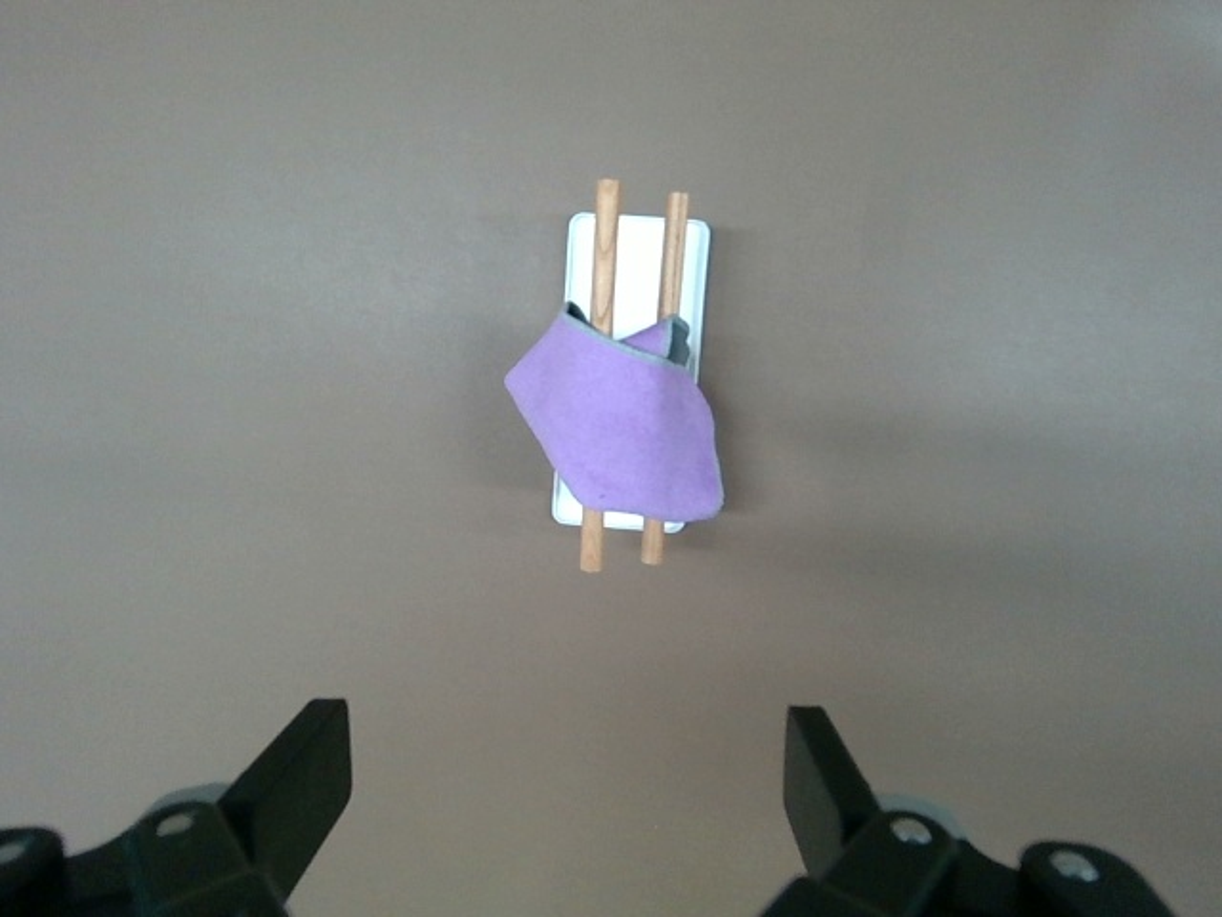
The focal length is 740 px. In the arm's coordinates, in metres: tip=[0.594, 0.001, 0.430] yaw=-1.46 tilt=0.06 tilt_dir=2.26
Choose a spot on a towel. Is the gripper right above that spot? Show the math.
Towel: pixel (617, 411)
Where the gripper would land: (625, 507)
Error right in the image ~ -0.003 m
Error up in the image ~ 0.060 m
Image right, in the arm's axes = (cos(yaw), sin(yaw)) = (cos(-1.46), sin(-1.46)) = (0.111, -0.994)
Image up, in the arm's axes = (-sin(yaw), cos(yaw)) = (0.994, 0.111)
Move = error right * image right + error up * image up = -0.003 * (0.111, -0.994) + 0.060 * (0.994, 0.111) = (0.059, 0.010) m
New position = tip + move = (0.594, 0.001) + (0.059, 0.010) = (0.653, 0.011) m
Distance to move = sqrt(0.059**2 + 0.010**2) = 0.060 m
Lined up (within 0.02 m)? 0.060 >= 0.02, so no
